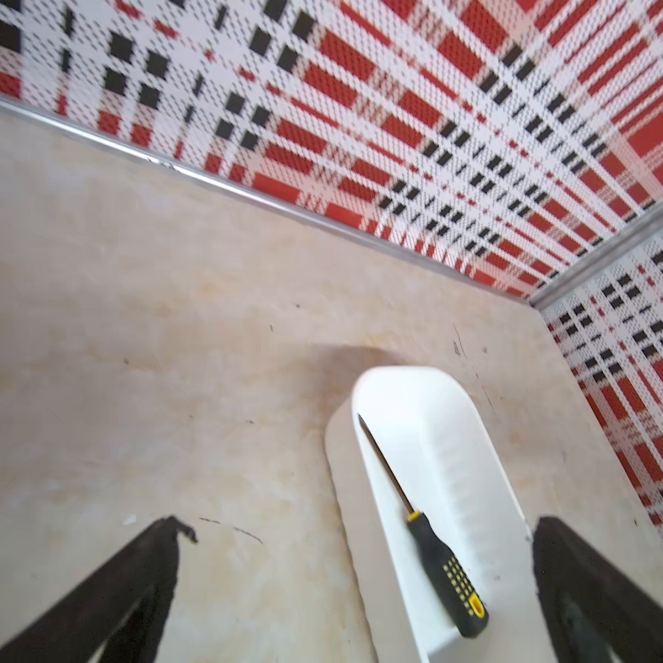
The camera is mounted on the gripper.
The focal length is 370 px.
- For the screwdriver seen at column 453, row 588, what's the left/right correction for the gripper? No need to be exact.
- That's 85 mm right.
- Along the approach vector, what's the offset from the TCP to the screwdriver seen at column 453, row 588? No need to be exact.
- The screwdriver seen at column 453, row 588 is 118 mm ahead.
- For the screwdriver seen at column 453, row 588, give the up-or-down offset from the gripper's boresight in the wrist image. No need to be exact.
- Around 226 mm down, I think.
